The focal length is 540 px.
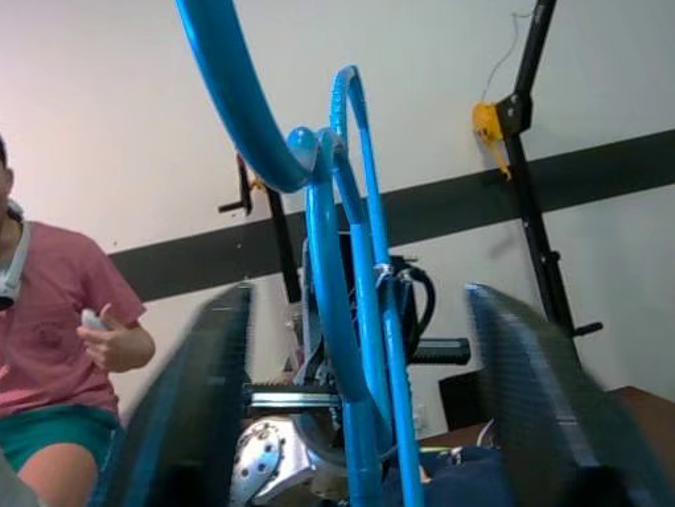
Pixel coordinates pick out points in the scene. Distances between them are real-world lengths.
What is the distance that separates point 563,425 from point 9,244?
118.3 centimetres

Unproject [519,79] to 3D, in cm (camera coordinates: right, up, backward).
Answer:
(56.5, 54.0, -164.3)

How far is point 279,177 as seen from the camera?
0.095 metres

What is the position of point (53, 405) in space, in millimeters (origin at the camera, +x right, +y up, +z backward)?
(-566, -304, -1054)

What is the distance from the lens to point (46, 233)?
1.100 m

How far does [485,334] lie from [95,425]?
1.121 meters

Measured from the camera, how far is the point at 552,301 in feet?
5.819

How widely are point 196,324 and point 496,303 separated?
5.2 cm

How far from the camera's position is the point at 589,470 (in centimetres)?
6.8

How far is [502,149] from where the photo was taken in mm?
1868

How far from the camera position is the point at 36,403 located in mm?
1055

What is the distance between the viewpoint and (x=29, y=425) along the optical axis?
1012mm

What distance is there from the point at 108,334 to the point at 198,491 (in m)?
0.947

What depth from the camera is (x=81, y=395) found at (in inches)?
43.16

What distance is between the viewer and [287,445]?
0.322 metres

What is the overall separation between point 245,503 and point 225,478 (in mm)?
281

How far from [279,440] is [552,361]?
27.0cm

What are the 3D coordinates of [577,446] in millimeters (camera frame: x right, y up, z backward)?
(31, -25, -70)
